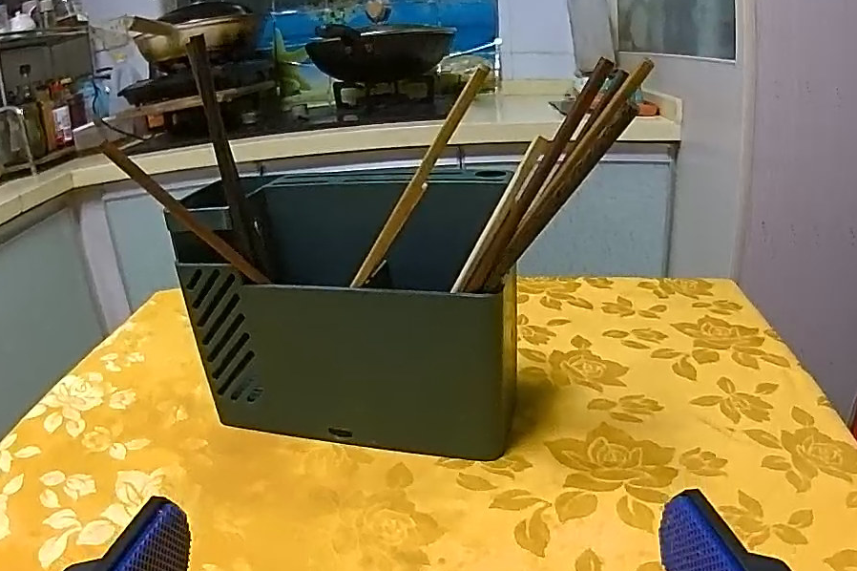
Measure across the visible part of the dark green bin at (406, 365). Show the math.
Real size ≈ 17.2 cm
Edges: (341, 175), (344, 442)
Size in the image = √((344 − 341)² + (442 − 175)²) = 267 px
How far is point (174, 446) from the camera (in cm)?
39.1
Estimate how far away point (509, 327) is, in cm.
35.0
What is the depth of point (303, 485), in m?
0.351
